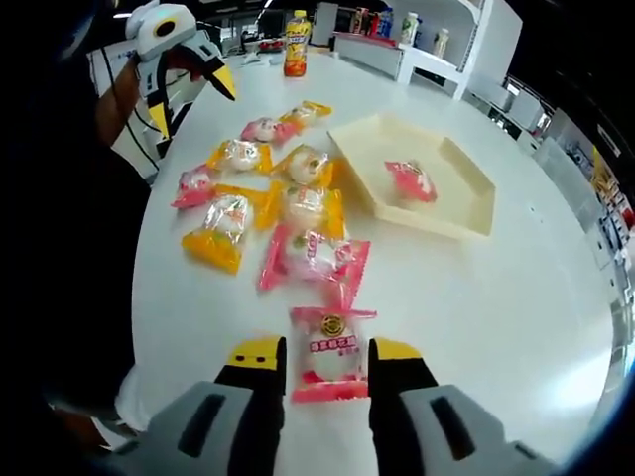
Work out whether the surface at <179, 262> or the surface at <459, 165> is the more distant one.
surface at <459, 165>
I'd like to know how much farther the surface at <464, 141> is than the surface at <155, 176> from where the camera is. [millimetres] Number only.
46
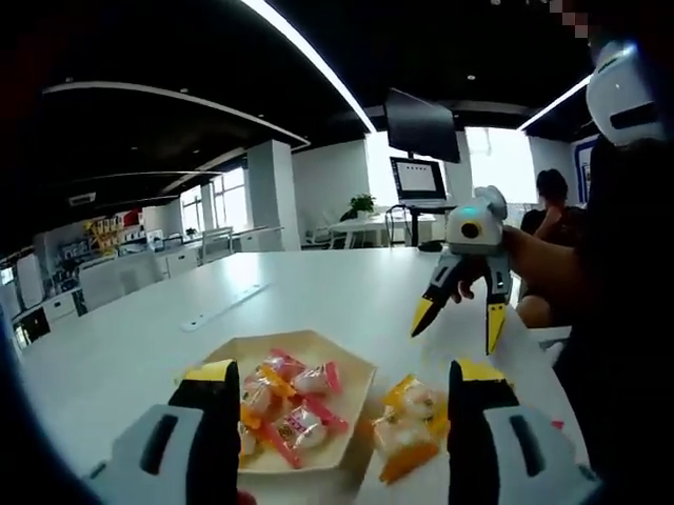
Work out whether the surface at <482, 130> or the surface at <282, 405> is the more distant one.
surface at <482, 130>
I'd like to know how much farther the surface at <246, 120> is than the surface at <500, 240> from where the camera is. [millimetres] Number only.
2699
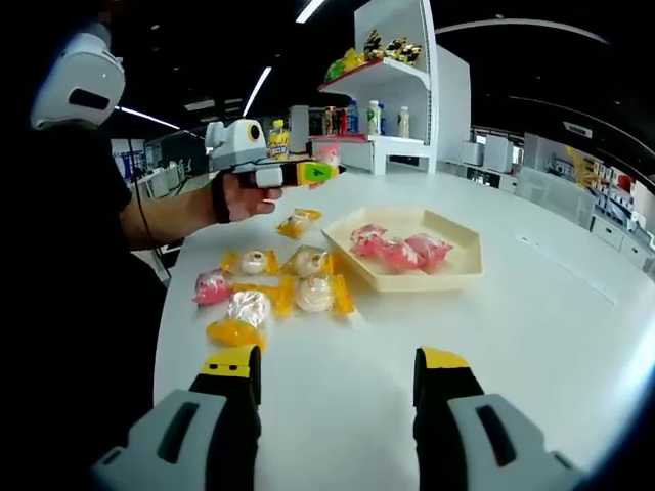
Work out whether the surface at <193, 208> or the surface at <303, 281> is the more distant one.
surface at <193, 208>
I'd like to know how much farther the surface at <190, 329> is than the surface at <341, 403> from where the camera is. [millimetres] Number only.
45
